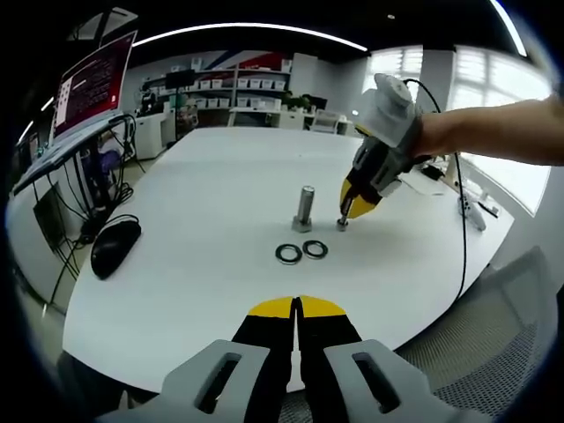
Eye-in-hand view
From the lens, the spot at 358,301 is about 19.1 cm away.
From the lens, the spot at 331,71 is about 423.3 cm away.
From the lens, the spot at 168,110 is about 286.4 cm away.
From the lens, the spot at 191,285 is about 17.8 cm away.
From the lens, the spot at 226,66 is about 372.9 cm away.
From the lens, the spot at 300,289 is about 20.0 cm away.
